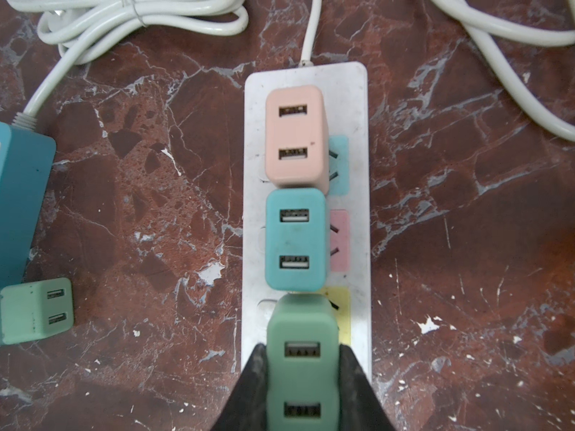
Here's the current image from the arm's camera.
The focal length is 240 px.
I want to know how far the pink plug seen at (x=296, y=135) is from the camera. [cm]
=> Roughly 10.4 cm from the viewpoint.
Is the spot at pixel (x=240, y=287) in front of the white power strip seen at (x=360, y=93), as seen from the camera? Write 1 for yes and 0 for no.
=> 0
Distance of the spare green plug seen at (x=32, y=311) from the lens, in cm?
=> Somewhere near 19.1 cm.
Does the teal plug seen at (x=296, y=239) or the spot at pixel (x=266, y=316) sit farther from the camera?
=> The spot at pixel (x=266, y=316), by depth.
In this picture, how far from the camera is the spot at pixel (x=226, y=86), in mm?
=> I'd estimate 198 mm.
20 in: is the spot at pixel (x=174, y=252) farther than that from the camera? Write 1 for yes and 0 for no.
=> 0
